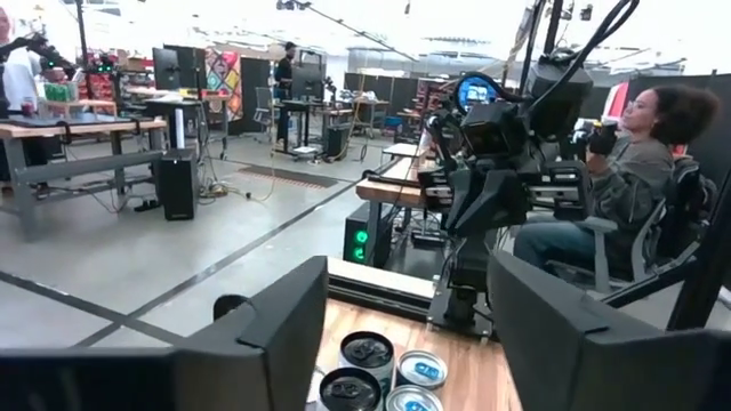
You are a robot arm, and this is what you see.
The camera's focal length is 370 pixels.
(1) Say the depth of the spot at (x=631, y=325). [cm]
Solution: around 6.4 cm
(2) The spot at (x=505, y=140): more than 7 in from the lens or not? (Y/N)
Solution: Y
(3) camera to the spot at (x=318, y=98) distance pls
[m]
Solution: around 5.864 m
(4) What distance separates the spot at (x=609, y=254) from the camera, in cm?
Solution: around 204.8 cm
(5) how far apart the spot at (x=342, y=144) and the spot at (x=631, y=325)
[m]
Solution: around 6.241 m
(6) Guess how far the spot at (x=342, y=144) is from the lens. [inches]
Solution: around 243.7 in
